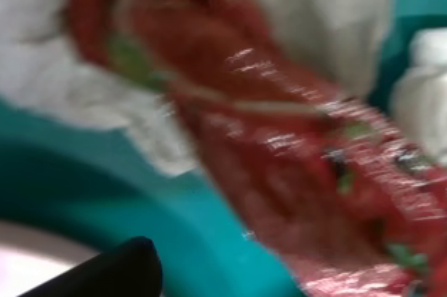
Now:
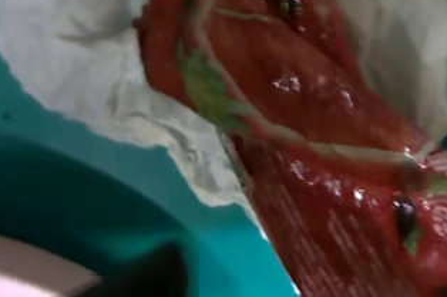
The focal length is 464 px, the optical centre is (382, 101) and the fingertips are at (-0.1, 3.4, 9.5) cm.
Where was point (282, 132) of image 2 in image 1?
[207, 95]
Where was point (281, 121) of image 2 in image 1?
[204, 86]
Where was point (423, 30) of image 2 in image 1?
[329, 0]
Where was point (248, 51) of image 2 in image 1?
[168, 32]
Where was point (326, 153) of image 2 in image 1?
[250, 110]
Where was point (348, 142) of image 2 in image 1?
[267, 99]
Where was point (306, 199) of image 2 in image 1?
[247, 156]
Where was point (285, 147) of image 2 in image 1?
[213, 108]
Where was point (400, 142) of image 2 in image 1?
[315, 95]
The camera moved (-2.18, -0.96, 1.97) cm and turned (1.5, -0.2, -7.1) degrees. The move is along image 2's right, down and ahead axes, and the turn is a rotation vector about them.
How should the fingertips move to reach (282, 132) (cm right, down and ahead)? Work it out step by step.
Match in image 1: (207, 95)
Lens distortion: small
Without the rotation = (207, 95) rotated by (-1.5, 0.2, 7.1) degrees = (210, 86)
Shift in x = 210 - 282 = -72 px
Pixels from centre = 210 - 382 = -172 px
Depth = (focal length × move right - pixels from centre × move ahead) / shift = (464 × (-2.18) - (-172) × 1.97) / (-72) = (-1011.52 - (-338.84)) / (-72) = -672.68 / (-72) = 9.3 cm
Right of the camera = (x - centre x) × depth / focal length = (282 - 382) × 9.3 / 464 = -2.0 cm
Down from the camera = (y - centre y) × depth / focal length = (132 - 101) × 9.3 / 464 = 0.6 cm
From the fingertips = (right, down, depth) - fingertips = (-2.0, 0.6, 9.3) - (-0.1, 3.4, 9.5) = (-1.9, -2.8, -0.2) cm
Is that point where the fingertips would close? no
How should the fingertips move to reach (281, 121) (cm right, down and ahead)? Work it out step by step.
Match in image 1: (204, 86)
Lens distortion: small
Without the rotation = (204, 86) rotated by (-1.5, 0.2, 7.1) degrees = (209, 76)
Shift in x = 209 - 281 = -72 px
Pixels from centre = 209 - 382 = -173 px
Depth = (focal length × move right - pixels from centre × move ahead) / shift = (464 × (-2.18) - (-173) × 1.97) / (-72) = (-1011.52 - (-340.81)) / (-72) = -670.71 / (-72) = 9.3 cm
Right of the camera = (x - centre x) × depth / focal length = (281 - 382) × 9.3 / 464 = -2.0 cm
Down from the camera = (y - centre y) × depth / focal length = (121 - 101) × 9.3 / 464 = 0.4 cm
From the fingertips = (right, down, depth) - fingertips = (-2.0, 0.4, 9.3) - (-0.1, 3.4, 9.5) = (-1.9, -3.0, -0.2) cm
Is that point where the fingertips would close? no
